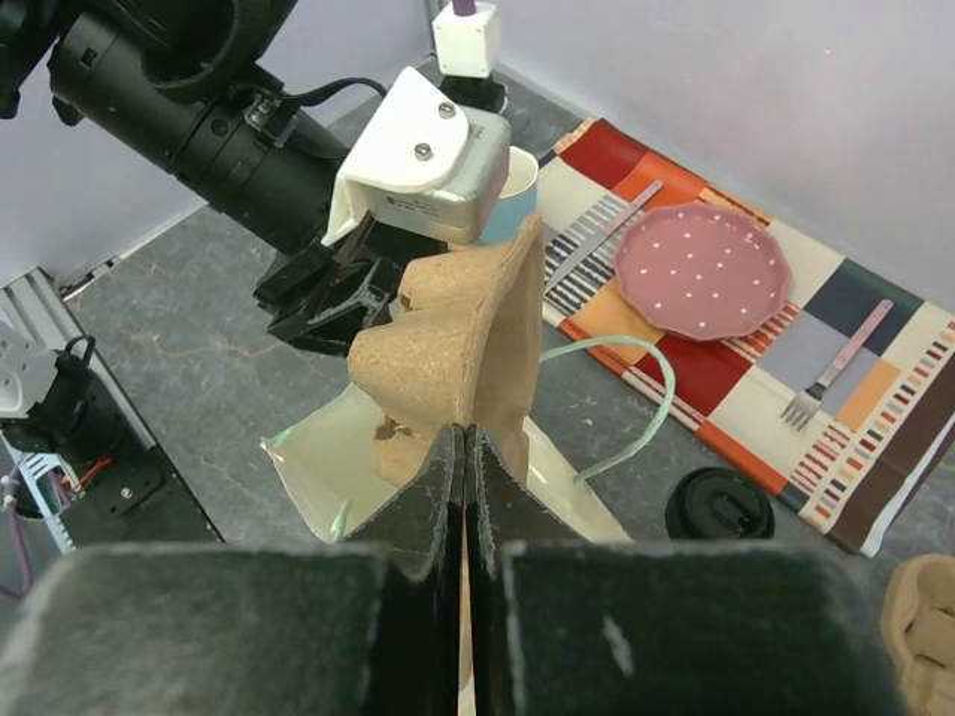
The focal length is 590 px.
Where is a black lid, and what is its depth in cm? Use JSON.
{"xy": [714, 503], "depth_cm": 52.0}
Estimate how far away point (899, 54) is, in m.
0.534
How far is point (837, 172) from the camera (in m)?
0.643
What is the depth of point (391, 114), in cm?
19.7
